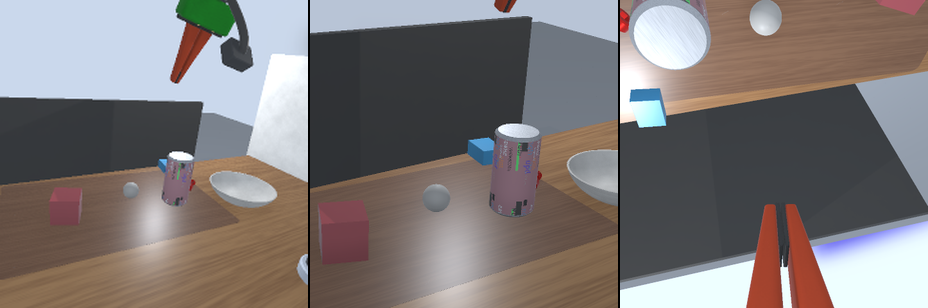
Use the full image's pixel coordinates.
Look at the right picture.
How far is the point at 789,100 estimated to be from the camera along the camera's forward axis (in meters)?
0.977

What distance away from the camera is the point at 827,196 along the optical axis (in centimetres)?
76.3

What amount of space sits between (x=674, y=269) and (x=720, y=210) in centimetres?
17.9

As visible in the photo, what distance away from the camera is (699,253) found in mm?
674

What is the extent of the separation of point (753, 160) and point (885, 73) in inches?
17.87

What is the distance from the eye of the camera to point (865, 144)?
863 millimetres

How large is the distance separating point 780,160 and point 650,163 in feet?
1.300

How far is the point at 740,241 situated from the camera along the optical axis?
69.2 cm

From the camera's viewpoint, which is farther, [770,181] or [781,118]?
[781,118]

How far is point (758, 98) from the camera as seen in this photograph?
473mm

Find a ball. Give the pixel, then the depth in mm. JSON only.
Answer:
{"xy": [766, 17], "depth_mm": 322}

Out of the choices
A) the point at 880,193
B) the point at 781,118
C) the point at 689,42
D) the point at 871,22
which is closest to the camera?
the point at 689,42

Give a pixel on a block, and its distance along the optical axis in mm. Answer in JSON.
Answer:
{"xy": [648, 107], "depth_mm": 401}

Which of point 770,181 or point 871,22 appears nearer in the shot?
point 871,22

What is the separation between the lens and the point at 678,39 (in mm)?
231

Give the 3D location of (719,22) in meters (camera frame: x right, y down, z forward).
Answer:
(-0.070, -0.168, 0.352)

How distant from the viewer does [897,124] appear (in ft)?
7.236

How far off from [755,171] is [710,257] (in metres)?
0.264

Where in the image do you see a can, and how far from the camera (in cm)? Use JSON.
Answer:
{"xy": [670, 32], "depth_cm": 22.4}

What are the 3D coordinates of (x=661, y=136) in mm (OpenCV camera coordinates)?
(-367, -57, 887)
